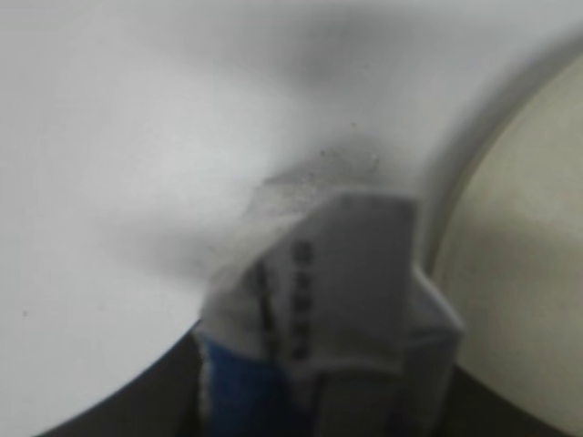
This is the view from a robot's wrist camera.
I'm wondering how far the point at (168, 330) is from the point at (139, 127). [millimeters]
About 77 mm
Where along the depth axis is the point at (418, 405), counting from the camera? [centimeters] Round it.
About 7 cm
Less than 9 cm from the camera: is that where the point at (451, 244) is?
No
